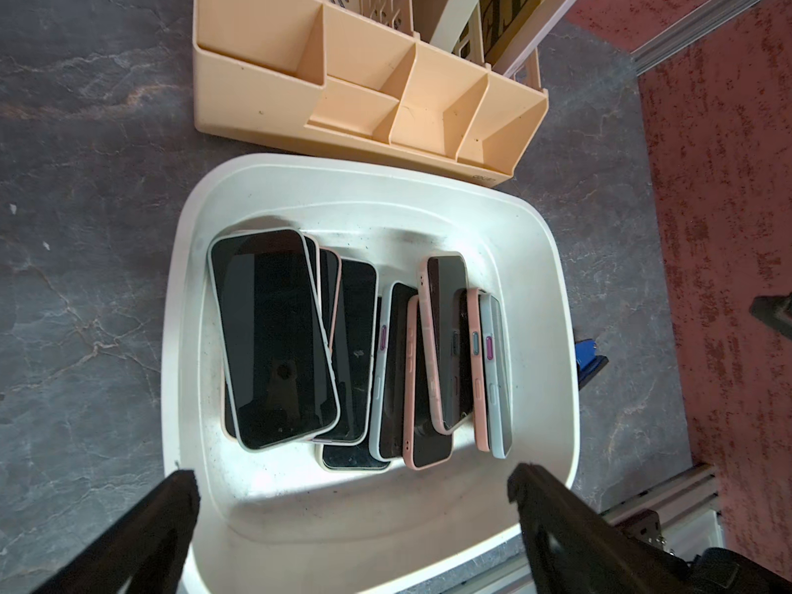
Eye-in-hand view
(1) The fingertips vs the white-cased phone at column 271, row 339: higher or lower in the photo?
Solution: lower
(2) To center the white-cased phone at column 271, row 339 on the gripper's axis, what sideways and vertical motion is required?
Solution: left 6.5 centimetres, down 5.3 centimetres
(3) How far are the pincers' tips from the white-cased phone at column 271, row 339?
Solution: 16.9 centimetres
